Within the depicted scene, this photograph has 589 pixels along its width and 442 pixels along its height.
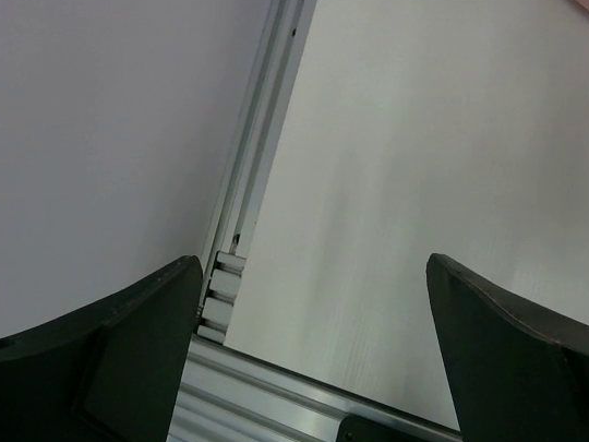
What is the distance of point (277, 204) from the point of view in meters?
0.416

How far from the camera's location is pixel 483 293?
102mm

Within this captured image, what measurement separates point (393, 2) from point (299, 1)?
0.113m

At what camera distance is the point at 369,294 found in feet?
1.218

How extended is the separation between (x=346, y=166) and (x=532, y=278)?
0.183m

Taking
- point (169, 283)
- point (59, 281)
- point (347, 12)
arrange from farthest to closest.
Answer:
point (347, 12) → point (59, 281) → point (169, 283)

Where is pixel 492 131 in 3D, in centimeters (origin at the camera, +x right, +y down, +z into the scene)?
(16.9, -7.6, 35.3)

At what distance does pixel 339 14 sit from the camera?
422 millimetres

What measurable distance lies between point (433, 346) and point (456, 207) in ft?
0.383

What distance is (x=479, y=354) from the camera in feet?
0.329

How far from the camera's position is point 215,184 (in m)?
0.473

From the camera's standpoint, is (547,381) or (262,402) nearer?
(547,381)

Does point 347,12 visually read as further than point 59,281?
Yes

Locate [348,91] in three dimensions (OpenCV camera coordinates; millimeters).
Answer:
(52, -125, 406)

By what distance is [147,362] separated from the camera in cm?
10.5

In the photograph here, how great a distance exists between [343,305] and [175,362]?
0.880 ft

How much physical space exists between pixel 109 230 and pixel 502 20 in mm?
386

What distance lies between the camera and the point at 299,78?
428 mm

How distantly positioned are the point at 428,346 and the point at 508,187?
0.147m

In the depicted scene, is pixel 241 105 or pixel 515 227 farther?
pixel 241 105

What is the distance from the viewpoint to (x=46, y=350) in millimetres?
70

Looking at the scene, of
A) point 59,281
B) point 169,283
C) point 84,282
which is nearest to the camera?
point 169,283

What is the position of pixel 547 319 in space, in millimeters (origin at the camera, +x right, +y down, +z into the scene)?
(52, 20, 85)
